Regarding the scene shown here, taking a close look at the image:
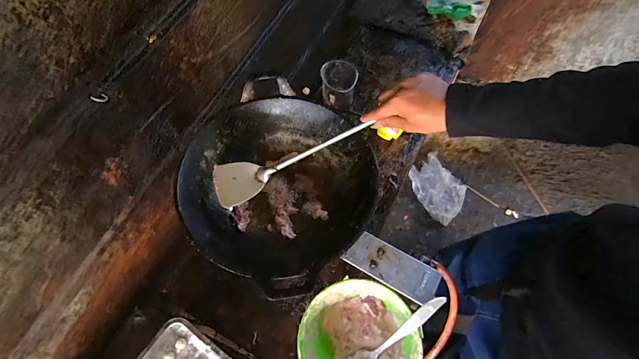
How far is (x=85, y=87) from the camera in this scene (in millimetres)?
527

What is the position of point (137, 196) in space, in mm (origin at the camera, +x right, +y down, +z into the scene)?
(-387, 37, 713)

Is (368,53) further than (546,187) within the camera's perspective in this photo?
No

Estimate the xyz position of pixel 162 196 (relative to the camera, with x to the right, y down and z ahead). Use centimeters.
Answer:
(-36.8, 4.0, 78.8)

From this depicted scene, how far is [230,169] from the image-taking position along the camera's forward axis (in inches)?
25.14

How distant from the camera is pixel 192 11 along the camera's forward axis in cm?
68.0

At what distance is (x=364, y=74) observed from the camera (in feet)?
3.504

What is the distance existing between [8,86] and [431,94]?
1.823 feet

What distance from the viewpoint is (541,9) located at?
4.541 ft

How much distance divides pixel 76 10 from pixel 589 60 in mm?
1785

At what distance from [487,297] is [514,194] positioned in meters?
1.127

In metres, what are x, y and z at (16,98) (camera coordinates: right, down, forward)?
(-0.404, -0.109, 0.447)

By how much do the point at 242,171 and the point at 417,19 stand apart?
0.916 meters

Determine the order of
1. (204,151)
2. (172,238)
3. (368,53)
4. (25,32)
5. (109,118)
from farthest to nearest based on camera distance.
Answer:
(368,53), (172,238), (204,151), (109,118), (25,32)

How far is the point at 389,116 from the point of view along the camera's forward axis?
0.483 m

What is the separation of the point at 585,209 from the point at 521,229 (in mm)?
1240

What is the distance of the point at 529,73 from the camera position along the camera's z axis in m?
1.581

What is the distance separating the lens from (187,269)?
2.618 feet

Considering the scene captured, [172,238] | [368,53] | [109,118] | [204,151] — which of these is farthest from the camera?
[368,53]

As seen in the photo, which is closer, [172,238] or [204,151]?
[204,151]

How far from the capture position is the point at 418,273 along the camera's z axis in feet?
2.379

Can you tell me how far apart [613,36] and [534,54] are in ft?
0.880

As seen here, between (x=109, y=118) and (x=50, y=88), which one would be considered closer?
(x=50, y=88)
